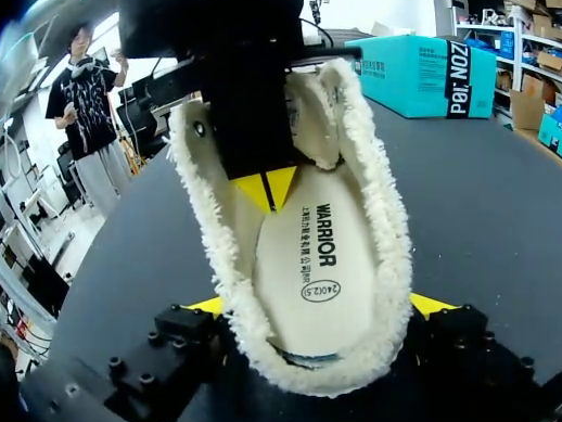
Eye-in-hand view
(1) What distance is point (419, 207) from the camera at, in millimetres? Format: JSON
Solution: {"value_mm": 150}
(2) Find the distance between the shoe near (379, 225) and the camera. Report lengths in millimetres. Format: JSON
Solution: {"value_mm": 74}
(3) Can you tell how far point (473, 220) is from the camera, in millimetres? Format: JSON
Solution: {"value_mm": 125}
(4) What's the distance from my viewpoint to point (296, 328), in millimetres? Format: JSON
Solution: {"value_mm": 80}
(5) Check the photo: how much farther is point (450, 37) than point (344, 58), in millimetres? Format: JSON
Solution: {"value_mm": 1212}
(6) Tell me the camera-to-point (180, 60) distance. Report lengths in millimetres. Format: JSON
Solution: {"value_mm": 89}
